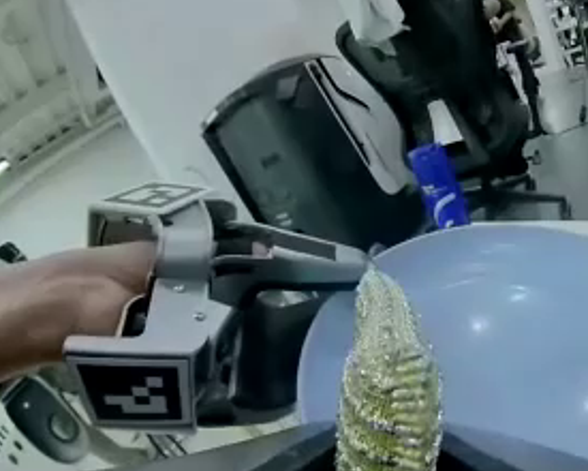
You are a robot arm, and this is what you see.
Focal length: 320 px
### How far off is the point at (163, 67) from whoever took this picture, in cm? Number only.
160.9

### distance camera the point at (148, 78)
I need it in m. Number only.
1.574

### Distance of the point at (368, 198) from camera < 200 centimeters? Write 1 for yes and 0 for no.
1

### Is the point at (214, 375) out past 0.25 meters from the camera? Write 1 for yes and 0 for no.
0

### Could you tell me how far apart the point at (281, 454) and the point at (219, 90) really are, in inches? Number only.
75.5

